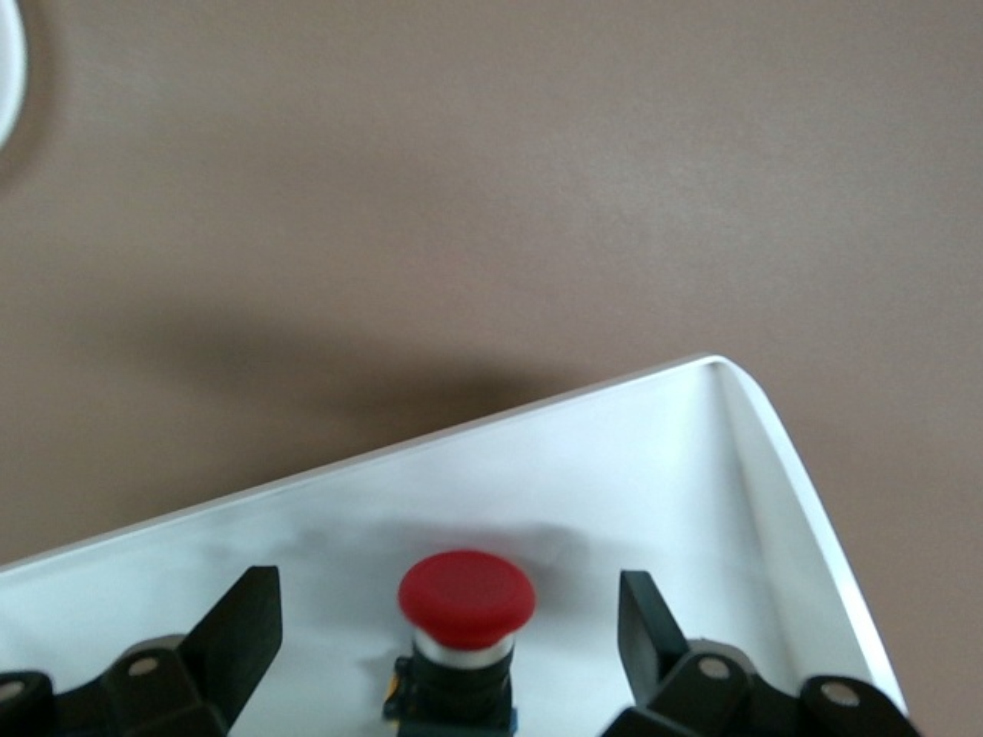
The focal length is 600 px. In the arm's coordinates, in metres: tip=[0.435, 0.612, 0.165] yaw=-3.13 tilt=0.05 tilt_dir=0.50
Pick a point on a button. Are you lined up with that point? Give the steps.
Button: at (464, 604)
Going straight down, the gripper lands at: (461, 558)
Offset right in the image ~ 0.002 m
Offset up in the image ~ -0.008 m
Image right, in the arm's axes = (cos(yaw), sin(yaw)) = (cos(-3.13), sin(-3.13)) = (-1.000, -0.012)
Image up, in the arm's axes = (-sin(yaw), cos(yaw)) = (0.012, -1.000)
Move = offset right * image right + offset up * image up = 0.002 * (-1.000, -0.012) + (-0.008) * (0.012, -1.000) = (-0.002, 0.008) m
Target = tip + move = (0.435, 0.612) + (-0.002, 0.008) = (0.433, 0.620) m
Distance to move = sqrt((-0.002)**2 + 0.008**2) = 0.008 m
Lined up (within 0.02 m)? 0.008 < 0.02, so yes
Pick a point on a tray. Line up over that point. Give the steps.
Tray: at (738, 492)
Going straight down, the gripper lands at: (461, 558)
Offset right in the image ~ 0.086 m
Offset up in the image ~ 0.017 m
Image right, in the arm's axes = (cos(yaw), sin(yaw)) = (cos(-3.13), sin(-3.13)) = (-1.000, -0.012)
Image up, in the arm's axes = (-sin(yaw), cos(yaw)) = (0.012, -1.000)
Move = offset right * image right + offset up * image up = 0.086 * (-1.000, -0.012) + 0.017 * (0.012, -1.000) = (-0.086, -0.018) m
Target = tip + move = (0.435, 0.612) + (-0.086, -0.018) = (0.349, 0.594) m
Distance to move = sqrt((-0.086)**2 + (-0.018)**2) = 0.088 m
Lined up already (within 0.02 m)? 0.088 >= 0.02, so no
